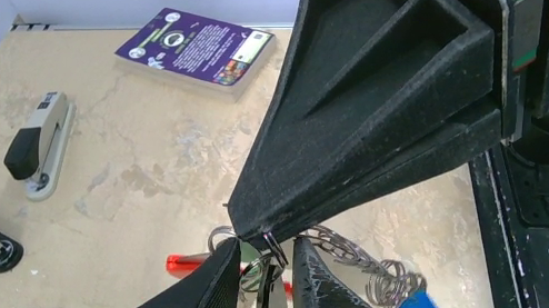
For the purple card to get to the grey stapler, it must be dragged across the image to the left.
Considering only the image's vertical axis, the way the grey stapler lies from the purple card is down.
